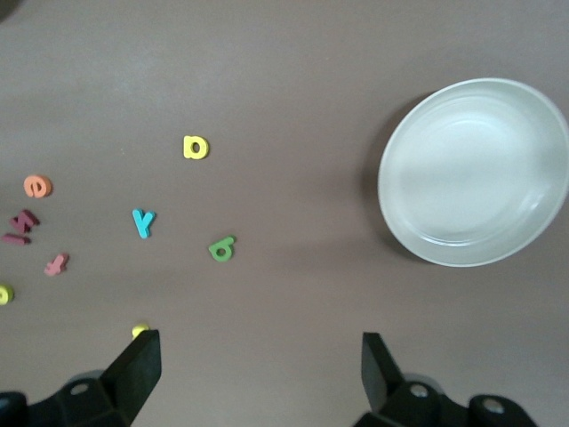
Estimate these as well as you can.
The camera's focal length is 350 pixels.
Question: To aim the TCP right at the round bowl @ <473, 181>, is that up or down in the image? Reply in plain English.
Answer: In the camera picture, the vertical way to aim at the round bowl @ <473, 181> is up.

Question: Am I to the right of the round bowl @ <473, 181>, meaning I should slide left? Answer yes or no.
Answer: No

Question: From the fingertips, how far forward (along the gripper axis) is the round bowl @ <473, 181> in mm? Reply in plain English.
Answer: The approach-axis offset between the TCP and the round bowl @ <473, 181> is 220 millimeters.

